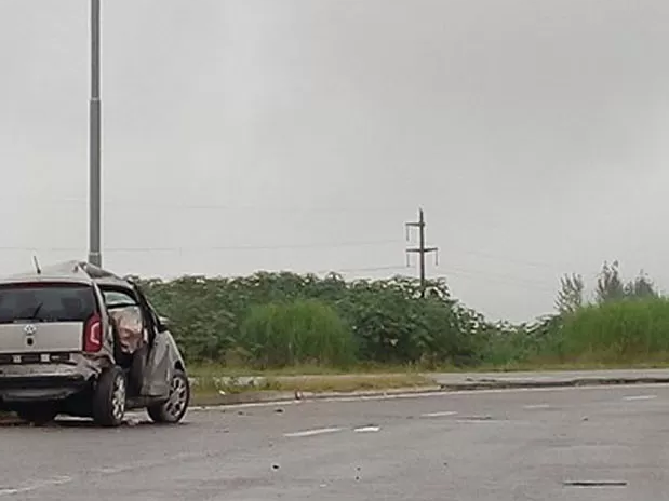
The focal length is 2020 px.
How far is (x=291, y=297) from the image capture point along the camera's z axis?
78111 millimetres

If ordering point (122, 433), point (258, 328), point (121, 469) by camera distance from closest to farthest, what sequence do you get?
point (121, 469), point (122, 433), point (258, 328)

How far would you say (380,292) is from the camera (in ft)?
255

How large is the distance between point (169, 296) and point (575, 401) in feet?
137

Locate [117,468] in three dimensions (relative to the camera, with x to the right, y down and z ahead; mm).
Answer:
(-1848, 1854, 17095)

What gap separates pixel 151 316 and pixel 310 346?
4488 centimetres

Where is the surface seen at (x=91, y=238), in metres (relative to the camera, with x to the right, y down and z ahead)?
(-3.76, -0.19, 31.15)

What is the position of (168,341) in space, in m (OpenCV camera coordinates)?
(-2.13, 1.17, 25.72)

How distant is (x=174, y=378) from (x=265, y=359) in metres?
43.6

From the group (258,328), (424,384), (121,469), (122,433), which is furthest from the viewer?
(258,328)

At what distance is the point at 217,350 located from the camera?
232 ft

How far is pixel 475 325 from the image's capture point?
78.4m

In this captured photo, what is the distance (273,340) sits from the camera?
231ft

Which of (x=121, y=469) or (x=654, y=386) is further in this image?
(x=654, y=386)

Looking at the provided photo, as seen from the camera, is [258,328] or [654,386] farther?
[258,328]

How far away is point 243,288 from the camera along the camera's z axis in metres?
79.7

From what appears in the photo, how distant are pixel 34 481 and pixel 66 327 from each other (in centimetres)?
827

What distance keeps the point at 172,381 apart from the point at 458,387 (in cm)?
2030

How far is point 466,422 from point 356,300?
162 feet

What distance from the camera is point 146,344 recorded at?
82.2 feet

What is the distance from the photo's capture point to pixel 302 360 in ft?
227

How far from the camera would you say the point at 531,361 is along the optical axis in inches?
2961

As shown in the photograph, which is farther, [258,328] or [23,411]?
[258,328]
